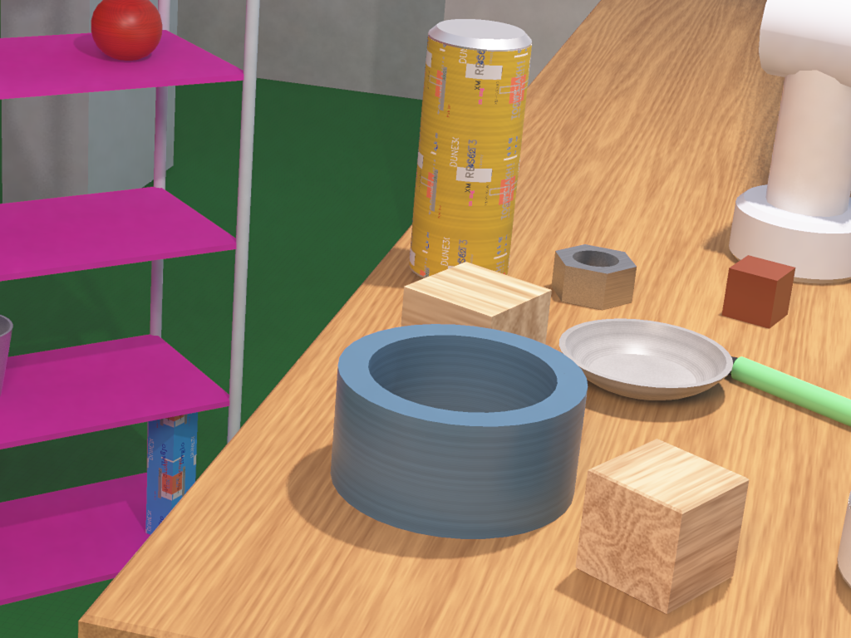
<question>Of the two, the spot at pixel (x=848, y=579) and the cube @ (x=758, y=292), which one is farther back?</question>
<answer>The cube @ (x=758, y=292)</answer>
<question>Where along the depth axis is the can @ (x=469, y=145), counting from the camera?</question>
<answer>890 millimetres</answer>
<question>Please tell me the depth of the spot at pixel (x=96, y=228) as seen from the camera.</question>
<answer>2039 millimetres</answer>
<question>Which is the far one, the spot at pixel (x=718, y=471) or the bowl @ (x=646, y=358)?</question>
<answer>The bowl @ (x=646, y=358)</answer>
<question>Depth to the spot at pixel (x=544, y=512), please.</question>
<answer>688 millimetres</answer>
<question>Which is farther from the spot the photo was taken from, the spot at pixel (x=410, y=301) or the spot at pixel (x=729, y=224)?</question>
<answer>The spot at pixel (x=729, y=224)</answer>
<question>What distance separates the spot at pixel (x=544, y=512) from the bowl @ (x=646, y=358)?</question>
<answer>180 millimetres</answer>
